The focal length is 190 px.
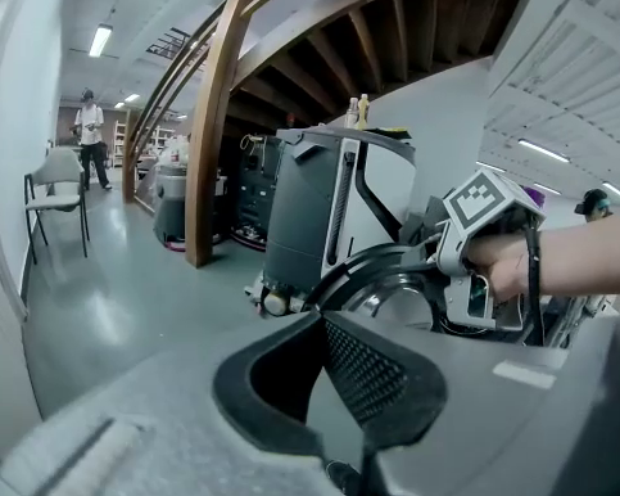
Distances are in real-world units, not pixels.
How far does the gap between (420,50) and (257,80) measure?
4.674ft

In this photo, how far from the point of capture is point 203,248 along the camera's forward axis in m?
1.370

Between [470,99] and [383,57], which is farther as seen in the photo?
[470,99]

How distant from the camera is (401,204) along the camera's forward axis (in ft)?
2.699

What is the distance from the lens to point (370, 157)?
0.738 m

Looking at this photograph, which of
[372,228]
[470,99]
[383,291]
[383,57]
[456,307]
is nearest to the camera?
[456,307]

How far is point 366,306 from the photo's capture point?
0.548 m

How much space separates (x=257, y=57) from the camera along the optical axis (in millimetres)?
836

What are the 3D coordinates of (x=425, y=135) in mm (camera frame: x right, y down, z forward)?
(1180, -1119, 1573)

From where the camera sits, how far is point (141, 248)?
1.425 metres

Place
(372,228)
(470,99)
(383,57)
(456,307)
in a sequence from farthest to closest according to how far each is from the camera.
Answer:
(470,99)
(383,57)
(372,228)
(456,307)

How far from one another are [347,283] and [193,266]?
4.288 feet

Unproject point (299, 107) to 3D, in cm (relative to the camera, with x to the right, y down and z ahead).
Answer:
(-11.4, -134.0, 156.7)

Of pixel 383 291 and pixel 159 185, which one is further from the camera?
pixel 159 185

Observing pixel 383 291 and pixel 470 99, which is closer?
pixel 383 291

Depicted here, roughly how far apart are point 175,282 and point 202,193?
63.5cm

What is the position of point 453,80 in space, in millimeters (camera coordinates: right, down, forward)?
(1482, -1678, 1238)

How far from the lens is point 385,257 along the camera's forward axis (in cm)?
54.8

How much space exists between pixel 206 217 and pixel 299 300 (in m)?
0.857

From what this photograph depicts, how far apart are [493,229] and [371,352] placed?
0.194 metres

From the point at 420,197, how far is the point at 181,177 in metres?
2.203

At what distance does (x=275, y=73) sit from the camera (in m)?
1.016

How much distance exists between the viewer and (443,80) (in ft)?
4.188
